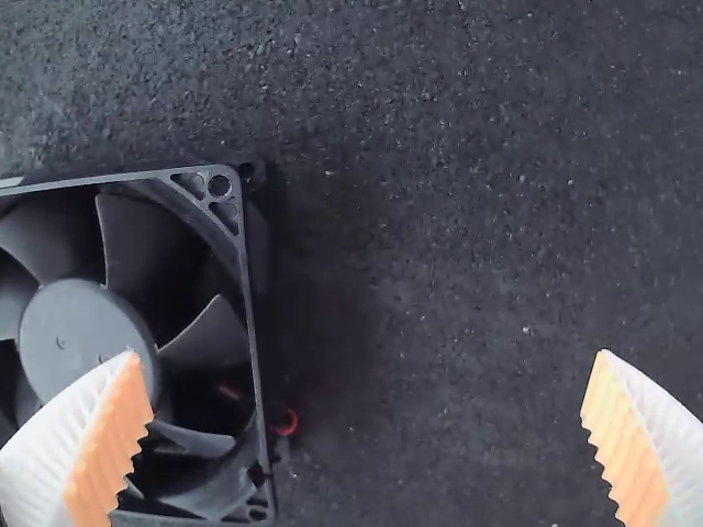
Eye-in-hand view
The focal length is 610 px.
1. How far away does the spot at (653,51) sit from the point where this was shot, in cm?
Roughly 13.8 centimetres.
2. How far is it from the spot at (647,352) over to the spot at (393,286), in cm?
Roughly 8.0 centimetres.
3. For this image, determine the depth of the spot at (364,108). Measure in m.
Roughly 0.146 metres.
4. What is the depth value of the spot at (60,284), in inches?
Roughly 5.0 inches.
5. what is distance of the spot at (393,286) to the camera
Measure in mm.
Roughly 158 millimetres.
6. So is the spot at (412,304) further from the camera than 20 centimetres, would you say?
No.
